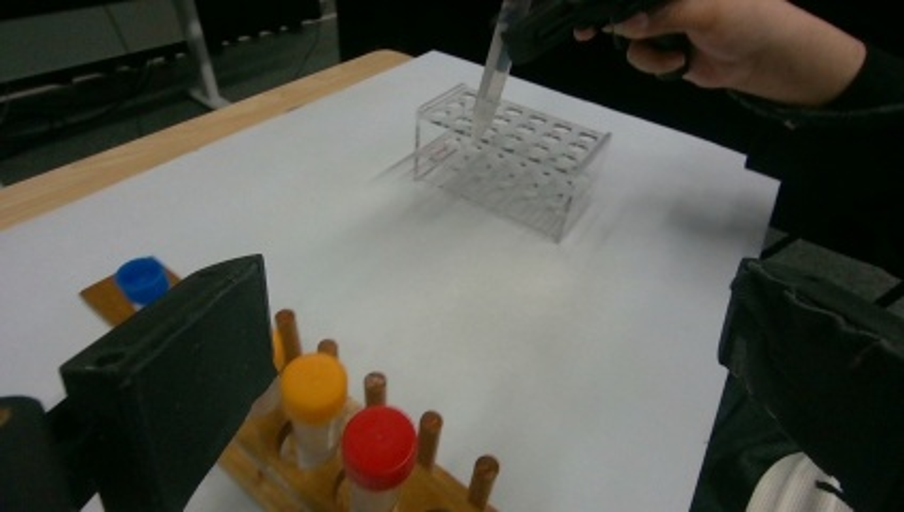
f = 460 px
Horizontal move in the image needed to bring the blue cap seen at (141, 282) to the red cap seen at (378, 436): right.
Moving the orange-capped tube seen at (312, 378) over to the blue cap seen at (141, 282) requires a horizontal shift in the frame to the left.
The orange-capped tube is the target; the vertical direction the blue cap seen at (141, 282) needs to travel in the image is down.
